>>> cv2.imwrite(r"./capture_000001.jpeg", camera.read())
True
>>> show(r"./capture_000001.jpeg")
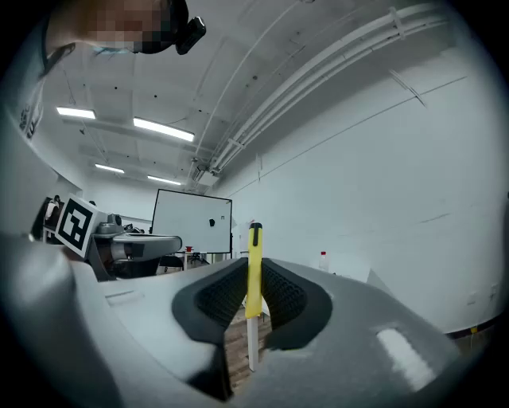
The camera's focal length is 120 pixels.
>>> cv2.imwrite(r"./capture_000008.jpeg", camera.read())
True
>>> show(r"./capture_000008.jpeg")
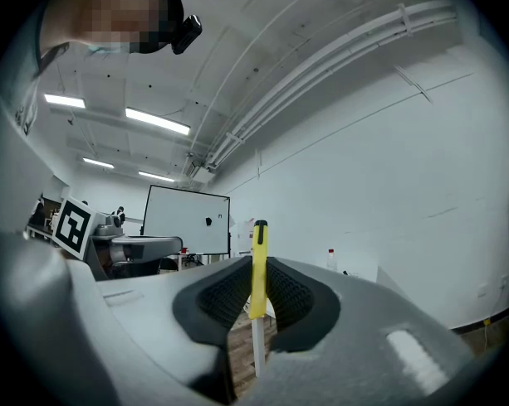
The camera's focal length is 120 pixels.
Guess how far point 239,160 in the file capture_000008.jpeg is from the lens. It's 2.79 m away.
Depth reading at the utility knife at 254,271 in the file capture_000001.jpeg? That's 0.10 m.
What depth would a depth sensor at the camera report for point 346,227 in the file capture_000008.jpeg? Maybe 0.96 m.
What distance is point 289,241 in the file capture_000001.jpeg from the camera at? About 1.43 m from the camera.
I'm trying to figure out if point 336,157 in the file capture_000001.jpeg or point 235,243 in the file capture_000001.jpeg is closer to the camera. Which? point 336,157 in the file capture_000001.jpeg
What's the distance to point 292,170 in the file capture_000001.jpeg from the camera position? Depth: 1.57 m.
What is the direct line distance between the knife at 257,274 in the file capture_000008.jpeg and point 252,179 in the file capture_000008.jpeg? roughly 2.21 m
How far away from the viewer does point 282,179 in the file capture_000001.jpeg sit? Point 282,179 in the file capture_000001.jpeg sits about 1.70 m away.
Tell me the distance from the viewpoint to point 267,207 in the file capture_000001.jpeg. About 1.86 m from the camera.
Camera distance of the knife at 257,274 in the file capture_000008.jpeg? Maybe 0.10 m.
